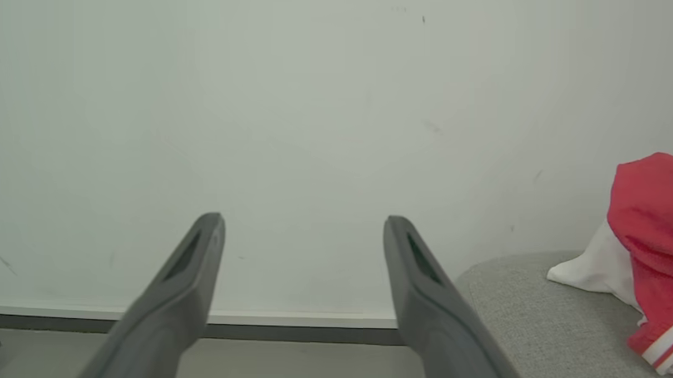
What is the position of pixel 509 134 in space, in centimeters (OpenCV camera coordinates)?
(26.7, -8.6, 65.4)

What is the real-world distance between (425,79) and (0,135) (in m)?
0.79

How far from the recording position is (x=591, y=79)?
0.61m

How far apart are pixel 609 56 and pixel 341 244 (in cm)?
50.3

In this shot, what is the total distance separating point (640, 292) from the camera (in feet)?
1.00

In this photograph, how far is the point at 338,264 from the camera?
2.528ft

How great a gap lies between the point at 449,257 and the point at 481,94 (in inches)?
11.37

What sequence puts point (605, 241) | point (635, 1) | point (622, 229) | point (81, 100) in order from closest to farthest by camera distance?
point (622, 229) < point (605, 241) < point (635, 1) < point (81, 100)

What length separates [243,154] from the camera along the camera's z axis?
70.2 cm

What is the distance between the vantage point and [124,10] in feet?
2.06

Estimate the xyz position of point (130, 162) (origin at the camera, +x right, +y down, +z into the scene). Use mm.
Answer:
(-382, -50, 723)

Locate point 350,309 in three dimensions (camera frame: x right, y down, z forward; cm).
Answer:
(2.4, 24.1, 81.1)

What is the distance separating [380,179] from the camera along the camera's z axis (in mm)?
699

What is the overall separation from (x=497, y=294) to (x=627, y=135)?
40.3 centimetres

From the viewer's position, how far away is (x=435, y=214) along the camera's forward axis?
71.7cm

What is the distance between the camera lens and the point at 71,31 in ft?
2.11

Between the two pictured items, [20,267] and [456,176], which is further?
[20,267]

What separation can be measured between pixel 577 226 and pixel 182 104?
698 millimetres

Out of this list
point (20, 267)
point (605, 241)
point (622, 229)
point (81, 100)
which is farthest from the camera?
point (20, 267)

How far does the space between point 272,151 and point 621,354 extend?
1.771 feet

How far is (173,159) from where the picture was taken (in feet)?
2.35

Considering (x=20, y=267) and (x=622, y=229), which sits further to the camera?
(x=20, y=267)
